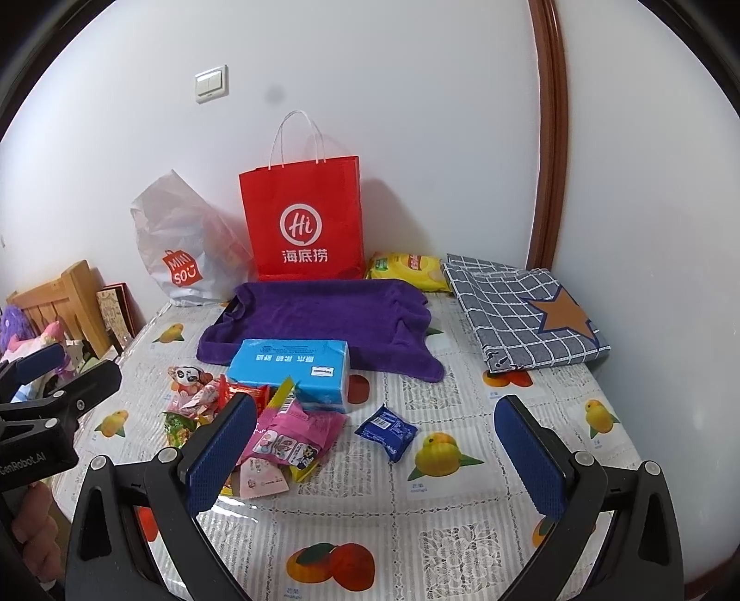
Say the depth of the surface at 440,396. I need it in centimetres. 36.4
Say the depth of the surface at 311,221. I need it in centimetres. 50.3
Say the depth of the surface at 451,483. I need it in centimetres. 25.6
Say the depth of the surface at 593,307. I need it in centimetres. 46.7
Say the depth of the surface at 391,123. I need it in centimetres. 51.2
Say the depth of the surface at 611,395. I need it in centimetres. 39.4
